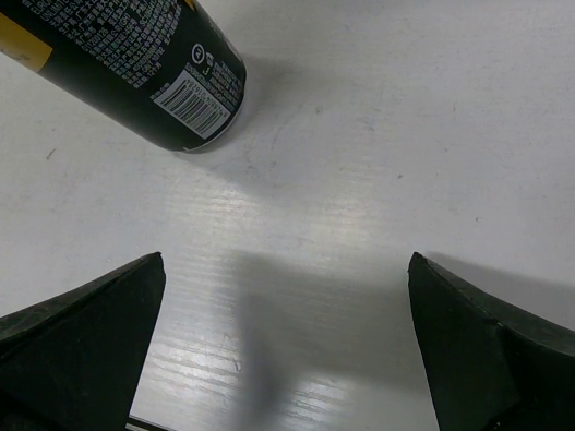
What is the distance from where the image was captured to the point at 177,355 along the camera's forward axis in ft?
0.581

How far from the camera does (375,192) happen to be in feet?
0.536

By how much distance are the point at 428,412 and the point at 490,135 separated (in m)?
0.099

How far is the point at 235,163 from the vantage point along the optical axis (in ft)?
0.618

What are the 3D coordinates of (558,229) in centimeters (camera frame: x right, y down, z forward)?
(9.0, 0.5, 13.9)

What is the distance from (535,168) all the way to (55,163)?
0.223m

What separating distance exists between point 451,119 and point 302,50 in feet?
0.239

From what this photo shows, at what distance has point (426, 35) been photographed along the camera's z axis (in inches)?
6.73

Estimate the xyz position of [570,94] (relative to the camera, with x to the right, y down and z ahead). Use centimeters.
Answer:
(10.0, -4.3, 14.7)

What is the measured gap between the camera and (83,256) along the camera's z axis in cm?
20.6

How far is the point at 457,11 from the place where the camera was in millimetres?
169

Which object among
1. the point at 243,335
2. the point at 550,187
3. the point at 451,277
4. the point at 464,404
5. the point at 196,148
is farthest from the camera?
the point at 196,148

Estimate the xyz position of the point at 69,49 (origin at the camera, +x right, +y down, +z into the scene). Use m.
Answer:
(-0.063, -0.048, 0.124)

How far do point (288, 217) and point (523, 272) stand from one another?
0.285 ft

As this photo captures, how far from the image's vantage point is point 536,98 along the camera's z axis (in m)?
0.151

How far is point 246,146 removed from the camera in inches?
7.41

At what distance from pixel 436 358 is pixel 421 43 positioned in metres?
0.122

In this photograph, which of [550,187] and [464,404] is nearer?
[464,404]

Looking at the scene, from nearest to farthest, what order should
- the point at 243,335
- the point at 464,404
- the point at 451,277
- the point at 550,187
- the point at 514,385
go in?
the point at 514,385 < the point at 464,404 < the point at 451,277 < the point at 550,187 < the point at 243,335

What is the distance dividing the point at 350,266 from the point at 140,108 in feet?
0.315

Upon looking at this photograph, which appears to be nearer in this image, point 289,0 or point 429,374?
point 429,374

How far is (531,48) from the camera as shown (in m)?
0.155

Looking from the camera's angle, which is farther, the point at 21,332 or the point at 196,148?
the point at 196,148
